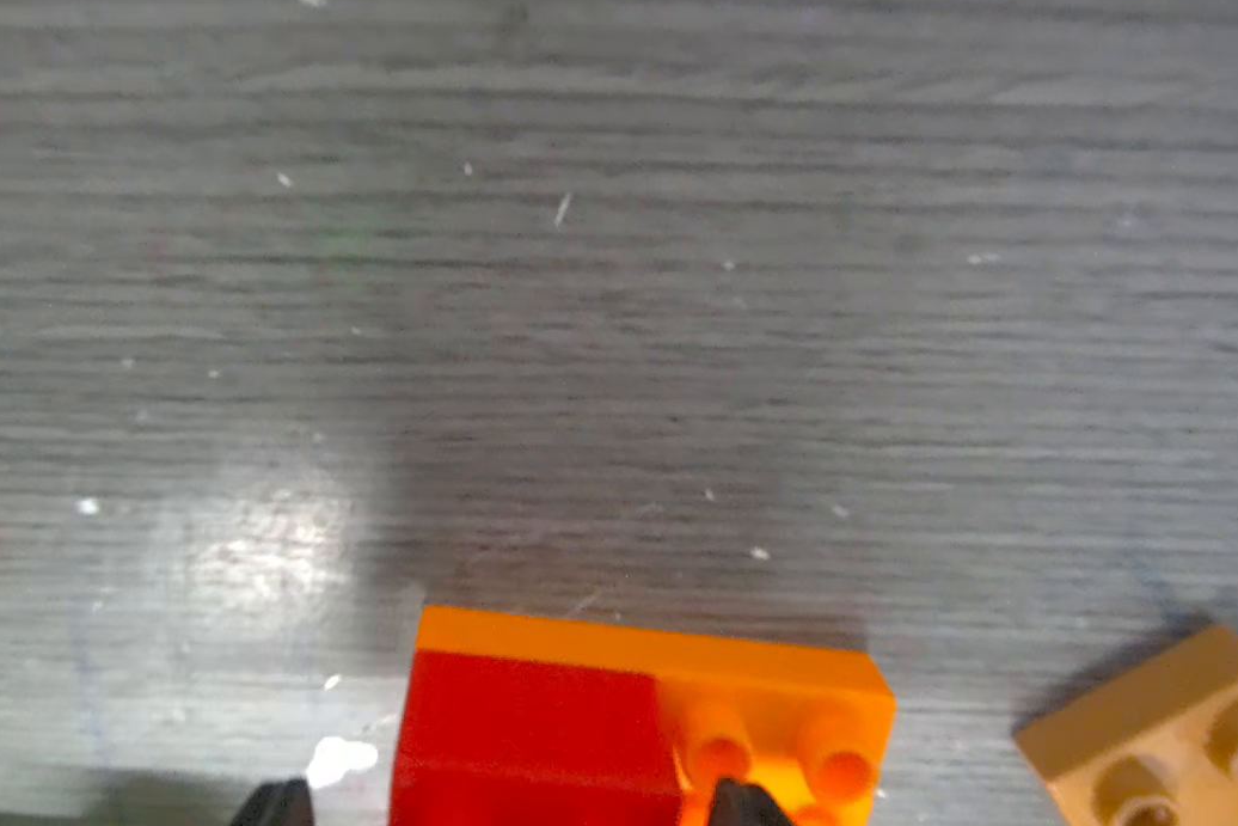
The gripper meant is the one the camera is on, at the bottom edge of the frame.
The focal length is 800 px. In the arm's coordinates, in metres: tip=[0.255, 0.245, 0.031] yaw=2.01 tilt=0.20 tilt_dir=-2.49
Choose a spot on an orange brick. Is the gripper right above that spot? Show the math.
Orange brick: at (1177, 763)
Spot straight below the gripper: (540, 820)
Error right in the picture ≈ 0.083 m
Error up in the picture ≈ 0.000 m
Picture right, in the arm's axes = (cos(yaw), sin(yaw)) = (cos(2.01), sin(2.01)) = (-0.425, 0.905)
Picture up, in the arm's axes = (-sin(yaw), cos(yaw)) = (-0.905, -0.425)
Move = error right × picture right + error up × picture up = 0.083 × (-0.425, 0.905) + 0.000 × (-0.905, -0.425) = (-0.035, 0.075) m
Goal = tip + move = (0.255, 0.245) + (-0.035, 0.075) = (0.220, 0.320) m
Length of the move = √((-0.035)² + 0.075²) = 0.083 m
Lined up (within 0.02 m)? 0.083 ≥ 0.02, so no
